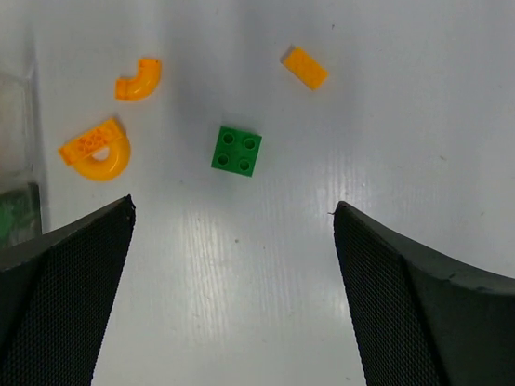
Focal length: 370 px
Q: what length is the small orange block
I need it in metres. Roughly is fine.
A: ~0.04 m.
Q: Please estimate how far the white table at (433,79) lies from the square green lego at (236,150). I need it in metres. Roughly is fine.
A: ~0.17 m.
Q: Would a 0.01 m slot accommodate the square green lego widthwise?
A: No.
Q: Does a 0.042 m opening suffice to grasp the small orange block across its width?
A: Yes.
